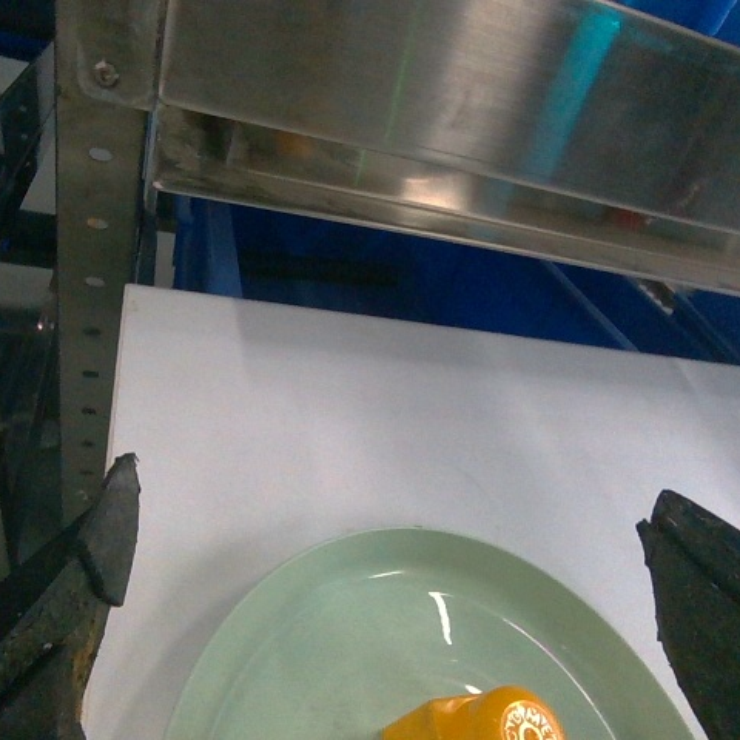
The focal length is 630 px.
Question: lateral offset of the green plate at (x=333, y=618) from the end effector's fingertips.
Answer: Left: 0.3 inches

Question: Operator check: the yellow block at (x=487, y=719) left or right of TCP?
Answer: Right

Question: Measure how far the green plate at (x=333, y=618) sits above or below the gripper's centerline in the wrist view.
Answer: Down: 4.5 inches

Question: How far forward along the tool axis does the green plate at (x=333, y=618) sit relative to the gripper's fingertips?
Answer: 2.8 inches

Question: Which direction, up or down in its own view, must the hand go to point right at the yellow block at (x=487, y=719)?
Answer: Down

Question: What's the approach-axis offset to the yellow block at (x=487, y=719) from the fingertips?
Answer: 0.8 inches

